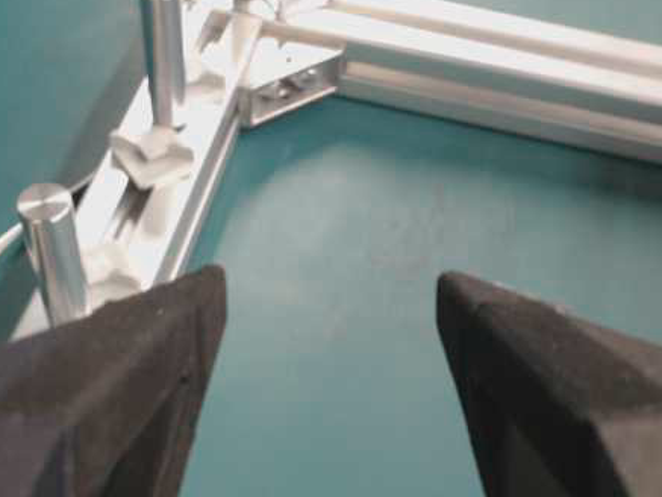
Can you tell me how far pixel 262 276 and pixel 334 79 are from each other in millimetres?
84

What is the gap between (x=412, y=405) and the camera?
27.7 cm

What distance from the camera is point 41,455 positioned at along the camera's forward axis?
0.073 meters

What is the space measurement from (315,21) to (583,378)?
0.257m

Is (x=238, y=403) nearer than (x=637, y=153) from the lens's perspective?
Yes

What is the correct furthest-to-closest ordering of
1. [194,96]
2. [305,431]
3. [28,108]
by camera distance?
[28,108] > [194,96] > [305,431]

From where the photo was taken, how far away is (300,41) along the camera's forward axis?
0.332m

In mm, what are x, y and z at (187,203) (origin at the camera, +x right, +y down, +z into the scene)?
(-42, -13, 281)

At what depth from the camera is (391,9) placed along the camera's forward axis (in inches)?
13.26

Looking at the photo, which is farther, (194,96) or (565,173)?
(565,173)

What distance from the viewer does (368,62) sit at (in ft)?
1.115

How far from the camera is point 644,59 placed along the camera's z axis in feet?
1.096

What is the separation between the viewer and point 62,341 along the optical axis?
0.103 m

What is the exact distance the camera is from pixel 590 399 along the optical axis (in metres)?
0.086

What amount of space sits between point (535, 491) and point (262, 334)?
0.180 meters

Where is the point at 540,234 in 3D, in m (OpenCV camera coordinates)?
(0.069, -0.005, 0.320)

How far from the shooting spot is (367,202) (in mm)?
321

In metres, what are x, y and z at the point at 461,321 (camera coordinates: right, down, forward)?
(0.018, 0.010, 0.134)

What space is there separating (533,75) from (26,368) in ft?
0.866

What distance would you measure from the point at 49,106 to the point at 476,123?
150 millimetres

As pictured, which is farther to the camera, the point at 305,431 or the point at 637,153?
the point at 637,153

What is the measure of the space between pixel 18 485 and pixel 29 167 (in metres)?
0.259

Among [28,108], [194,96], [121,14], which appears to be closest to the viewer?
[194,96]
